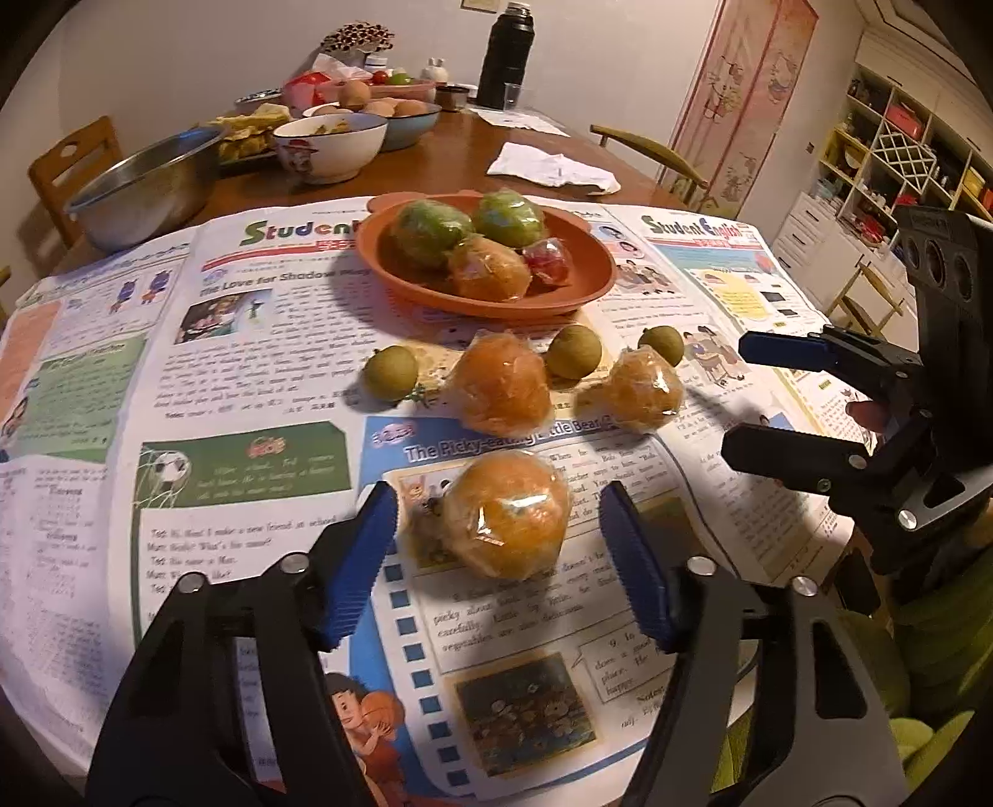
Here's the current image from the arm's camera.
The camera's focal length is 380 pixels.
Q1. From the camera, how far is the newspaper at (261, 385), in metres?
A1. 0.151 m

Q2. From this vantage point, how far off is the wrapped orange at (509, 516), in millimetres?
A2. 101 mm

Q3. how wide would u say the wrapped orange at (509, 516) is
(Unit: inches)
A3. 1.5 in

